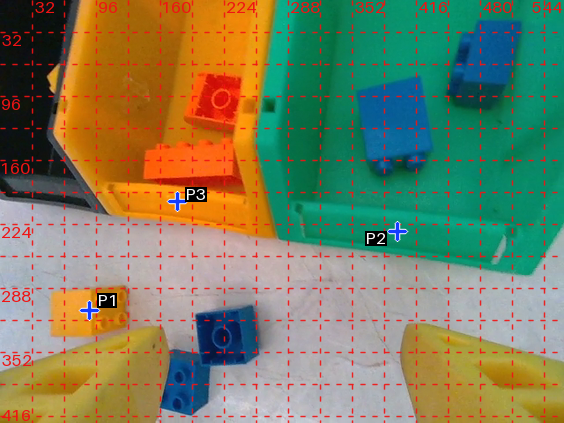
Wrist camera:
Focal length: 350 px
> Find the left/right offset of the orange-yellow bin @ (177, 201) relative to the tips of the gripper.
0.061 meters left
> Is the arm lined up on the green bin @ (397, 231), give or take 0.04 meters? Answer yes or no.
no
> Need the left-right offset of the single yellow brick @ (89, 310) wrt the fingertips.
0.130 meters left
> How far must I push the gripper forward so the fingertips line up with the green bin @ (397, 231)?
approximately 0.075 meters
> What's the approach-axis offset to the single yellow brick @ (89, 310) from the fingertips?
approximately 0.111 meters
